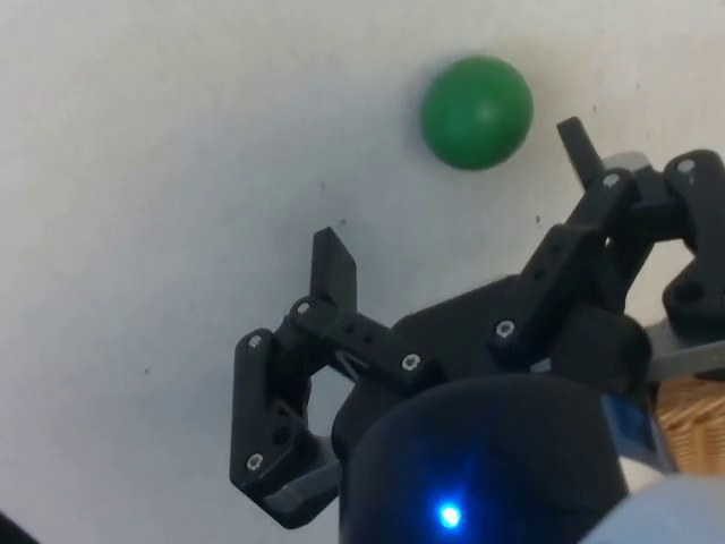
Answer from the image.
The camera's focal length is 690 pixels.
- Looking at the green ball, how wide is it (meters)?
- About 0.041 m
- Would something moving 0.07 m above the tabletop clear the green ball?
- Yes
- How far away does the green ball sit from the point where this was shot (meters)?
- About 0.250 m
